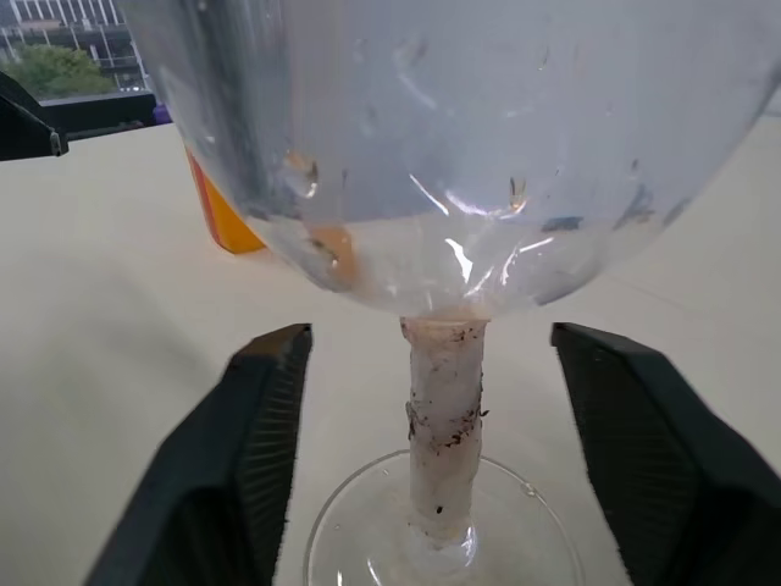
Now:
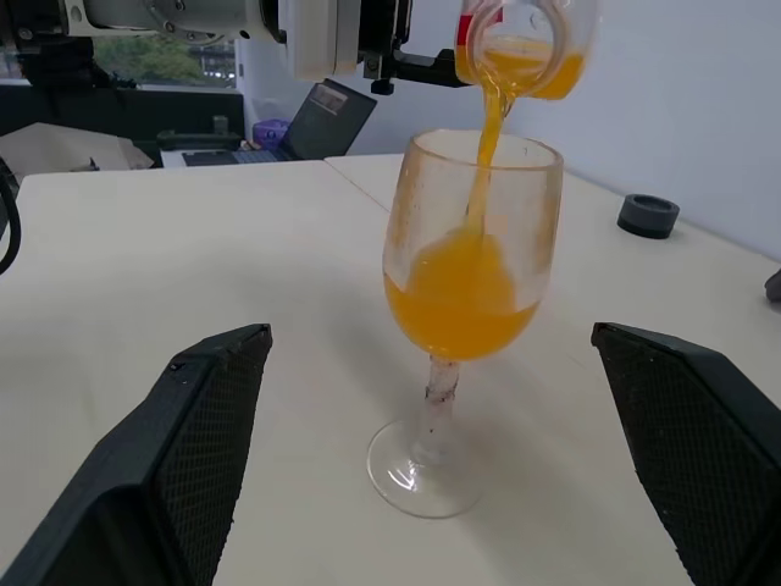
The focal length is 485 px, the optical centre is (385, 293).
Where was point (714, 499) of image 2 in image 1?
on the gripper
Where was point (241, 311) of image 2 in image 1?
[92, 338]
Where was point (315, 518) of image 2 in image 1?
out of view
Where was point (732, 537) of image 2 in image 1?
on the gripper
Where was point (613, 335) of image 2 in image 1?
on the gripper
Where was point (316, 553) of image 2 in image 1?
out of view
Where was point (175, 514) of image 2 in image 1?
on the gripper
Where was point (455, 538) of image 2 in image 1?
out of view
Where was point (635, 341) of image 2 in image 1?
on the gripper
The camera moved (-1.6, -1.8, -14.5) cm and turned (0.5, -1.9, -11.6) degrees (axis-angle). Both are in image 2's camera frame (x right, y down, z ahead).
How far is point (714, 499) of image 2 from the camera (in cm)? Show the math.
In image 1: it moves with the camera, so can't triangulate
Depth by eye ≈ 6.6 cm
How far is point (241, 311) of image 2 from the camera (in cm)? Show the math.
In image 1: (92, 338)
Lens distortion: small
Without the rotation = (92, 338) rotated by (-0.5, 1.9, 11.6) degrees = (110, 284)
Parallax in x = 110 - 241 = -131 px
Pixels from centre = 110 - 385 = -275 px
Depth = (focal length × move right - pixels from centre × move ahead) / parallax = (485 × (-1.6) - (-275) × (-14.5)) / (-131) = (-776 - 3987.5) / (-131) = -4763.5 / (-131) = 36.4 cm
